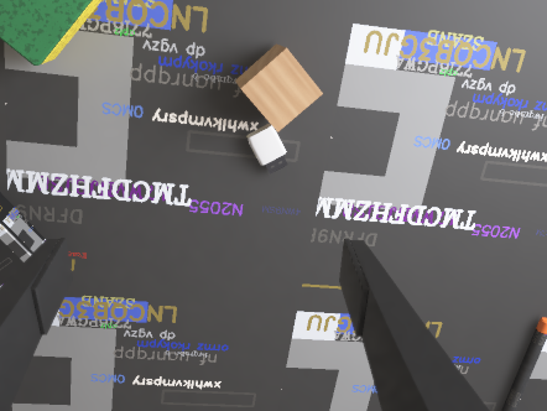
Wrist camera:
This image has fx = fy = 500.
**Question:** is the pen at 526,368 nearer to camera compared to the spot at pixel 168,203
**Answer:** no

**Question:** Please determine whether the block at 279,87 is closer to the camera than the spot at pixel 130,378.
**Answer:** yes

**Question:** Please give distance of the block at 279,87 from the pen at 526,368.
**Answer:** 13.2 inches

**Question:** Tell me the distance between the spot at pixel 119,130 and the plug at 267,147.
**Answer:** 4.0 inches

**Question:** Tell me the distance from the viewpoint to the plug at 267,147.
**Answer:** 13.3 inches

